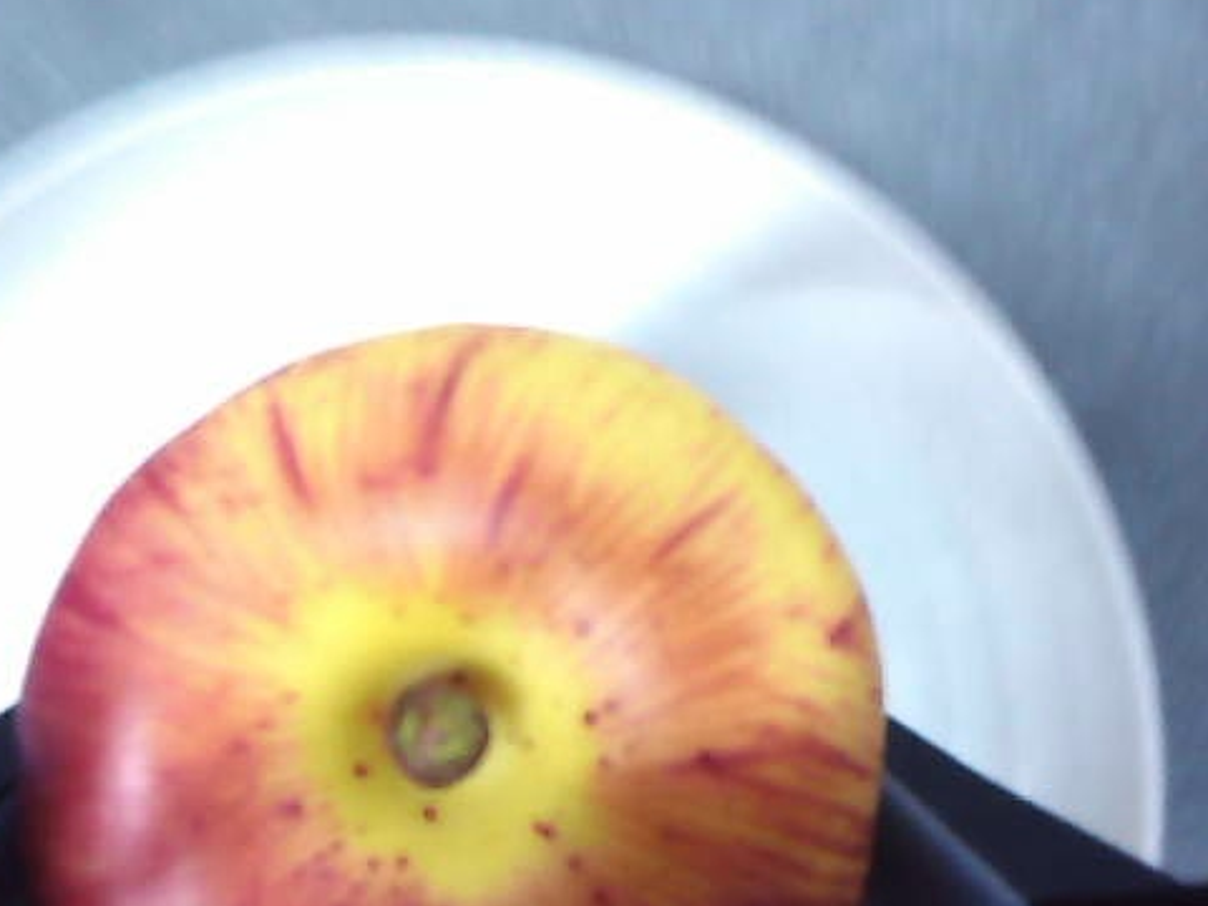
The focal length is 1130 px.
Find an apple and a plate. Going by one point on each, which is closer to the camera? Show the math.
Apple: pixel (461, 643), depth ≈ 8.6 cm
Plate: pixel (260, 210), depth ≈ 18.3 cm
Compare the depths: 8.6 < 18.3
Closer to the camera: apple
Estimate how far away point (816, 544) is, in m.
0.09
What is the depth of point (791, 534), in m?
0.09
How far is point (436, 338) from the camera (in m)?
0.10
